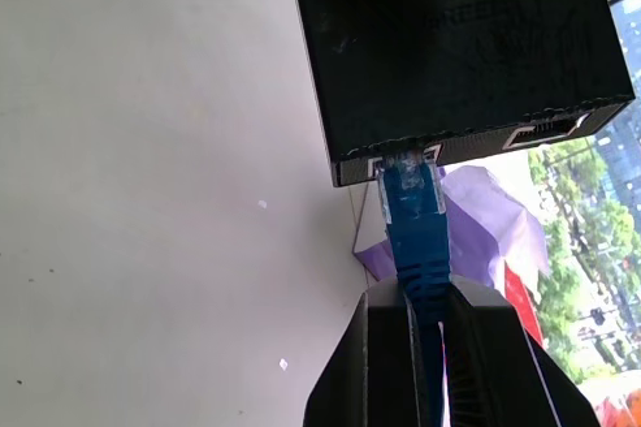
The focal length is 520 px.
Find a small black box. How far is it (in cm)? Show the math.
Position in the image: (472, 54)
Edges: (312, 69), (608, 11)
Span in pixels = √((608 − 312)² + (69 − 11)²) = 302 px
Actual span ≈ 5.2 cm
Distance from the camera = focal length × actual span ÷ span in pixels = 520 × 5.2 ÷ 302 = 9.0 cm
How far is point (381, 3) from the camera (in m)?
0.09
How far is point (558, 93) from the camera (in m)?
0.09
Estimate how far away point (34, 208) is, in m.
0.18
